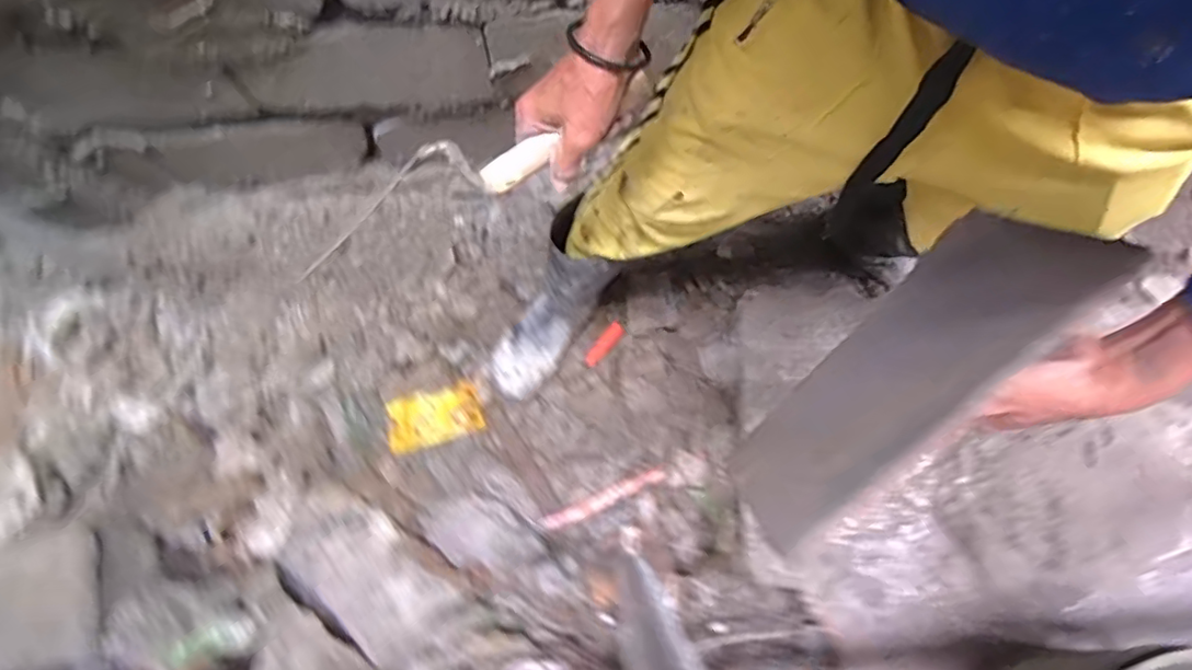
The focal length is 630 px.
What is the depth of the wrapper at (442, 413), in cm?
119.6
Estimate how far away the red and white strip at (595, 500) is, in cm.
111.1
